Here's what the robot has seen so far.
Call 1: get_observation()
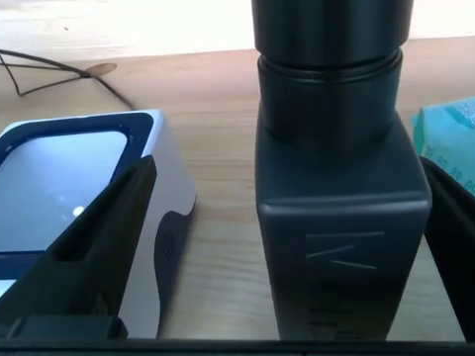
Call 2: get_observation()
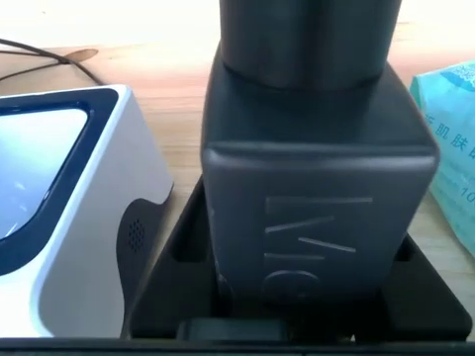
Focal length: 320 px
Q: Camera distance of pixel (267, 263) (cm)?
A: roughly 6.6 centimetres
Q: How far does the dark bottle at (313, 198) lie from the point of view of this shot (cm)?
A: roughly 5.4 centimetres
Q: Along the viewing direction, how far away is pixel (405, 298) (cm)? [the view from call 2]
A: roughly 7.0 centimetres
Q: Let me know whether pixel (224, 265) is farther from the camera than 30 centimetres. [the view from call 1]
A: no
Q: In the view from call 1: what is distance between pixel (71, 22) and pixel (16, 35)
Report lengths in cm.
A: roughly 9.1 centimetres
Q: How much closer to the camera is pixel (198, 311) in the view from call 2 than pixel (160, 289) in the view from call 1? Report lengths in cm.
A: 8.2 centimetres
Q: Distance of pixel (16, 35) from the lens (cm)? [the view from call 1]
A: roughly 44.9 centimetres
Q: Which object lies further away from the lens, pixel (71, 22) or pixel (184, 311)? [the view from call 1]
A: pixel (71, 22)
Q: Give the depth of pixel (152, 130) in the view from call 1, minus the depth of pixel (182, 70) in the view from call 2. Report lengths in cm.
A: -17.8 centimetres
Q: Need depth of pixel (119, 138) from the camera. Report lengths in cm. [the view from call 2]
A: roughly 13.6 centimetres
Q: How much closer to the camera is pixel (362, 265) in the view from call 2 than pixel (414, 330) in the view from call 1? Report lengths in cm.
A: 7.7 centimetres
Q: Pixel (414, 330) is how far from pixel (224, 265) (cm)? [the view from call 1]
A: roughly 10.5 centimetres
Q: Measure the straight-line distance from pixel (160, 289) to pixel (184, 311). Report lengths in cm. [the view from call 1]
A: roughly 3.7 centimetres
